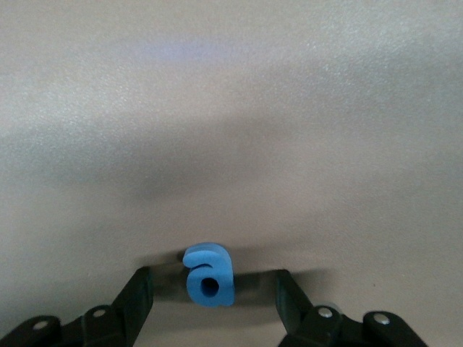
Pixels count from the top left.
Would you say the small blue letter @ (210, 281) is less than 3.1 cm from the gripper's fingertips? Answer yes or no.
yes
